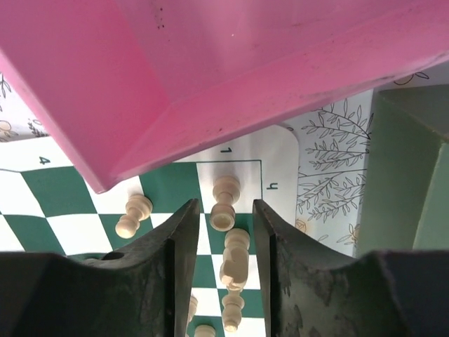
Question: If the gripper moves 3.2 centimetres in the direction it points, is it still short of the pink tray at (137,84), or not? (Y/N)
Answer: N

Question: Relative to the gripper, is the pink tray on the left? (Y/N)
Answer: Y

Question: What lateral offset separates the board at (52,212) from the gripper's fingertips? Give it in centimeters.
Answer: 12.0 centimetres left, approximately.

Question: find the forward offset of the board from the fingertips along the tool axis
Give it in centimeters.
Answer: 1.9 centimetres or so.

